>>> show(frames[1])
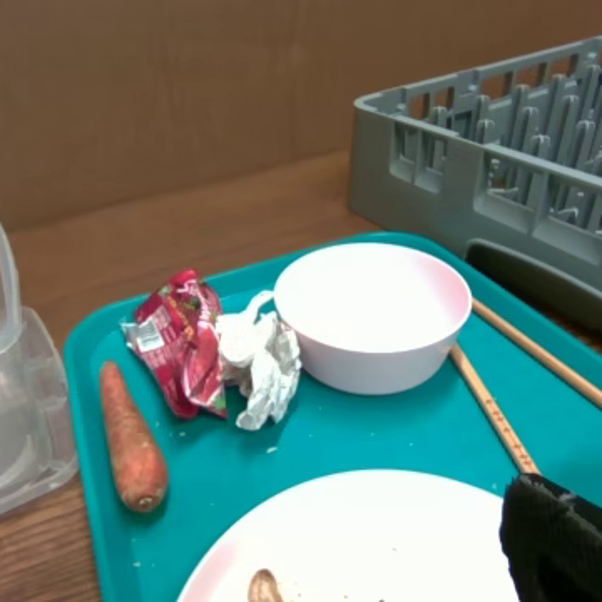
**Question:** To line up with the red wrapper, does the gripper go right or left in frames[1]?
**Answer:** left

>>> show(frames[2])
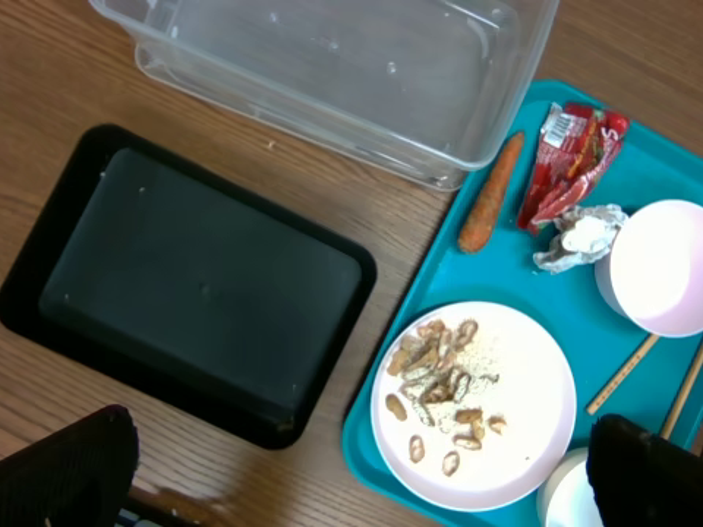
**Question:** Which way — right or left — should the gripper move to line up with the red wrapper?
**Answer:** right

